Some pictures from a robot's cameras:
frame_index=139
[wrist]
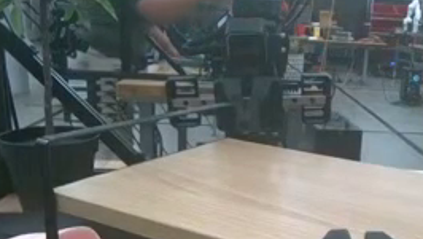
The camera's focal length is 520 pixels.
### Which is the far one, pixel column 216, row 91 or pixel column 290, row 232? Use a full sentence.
Given pixel column 216, row 91 and pixel column 290, row 232, the farther one from the lens is pixel column 216, row 91.

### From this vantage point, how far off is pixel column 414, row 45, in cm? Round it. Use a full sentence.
From the look of it, pixel column 414, row 45 is 429 centimeters from the camera.

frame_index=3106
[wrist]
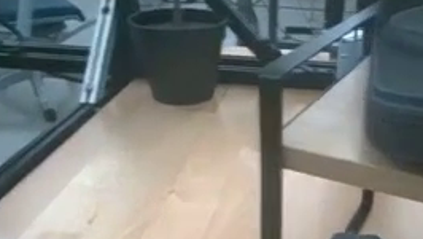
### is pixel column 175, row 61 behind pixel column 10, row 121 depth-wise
no

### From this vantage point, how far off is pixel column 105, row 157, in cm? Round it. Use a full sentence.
Along the camera's viewing axis, pixel column 105, row 157 is 56 centimeters out.

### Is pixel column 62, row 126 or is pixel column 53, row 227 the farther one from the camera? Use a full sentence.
Of pixel column 62, row 126 and pixel column 53, row 227, the one sitting further away is pixel column 62, row 126.

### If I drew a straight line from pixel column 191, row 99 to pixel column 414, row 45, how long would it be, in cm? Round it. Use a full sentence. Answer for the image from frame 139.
The distance separating pixel column 191, row 99 and pixel column 414, row 45 is roughly 412 centimeters.

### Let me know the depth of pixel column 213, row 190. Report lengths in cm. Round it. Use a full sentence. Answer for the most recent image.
Pixel column 213, row 190 appears at a camera distance of 49 centimeters.

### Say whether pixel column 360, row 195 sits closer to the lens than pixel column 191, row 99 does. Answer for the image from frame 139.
yes

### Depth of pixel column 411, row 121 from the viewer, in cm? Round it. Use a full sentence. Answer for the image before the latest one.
Looking through the camera, pixel column 411, row 121 is about 430 centimeters away.

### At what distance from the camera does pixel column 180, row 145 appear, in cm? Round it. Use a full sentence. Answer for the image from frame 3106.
Relative to the camera, pixel column 180, row 145 sits at a depth of 58 centimeters.

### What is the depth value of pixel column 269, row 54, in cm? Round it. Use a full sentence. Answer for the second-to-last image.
The distance from the camera to pixel column 269, row 54 comes out to 58 centimeters.

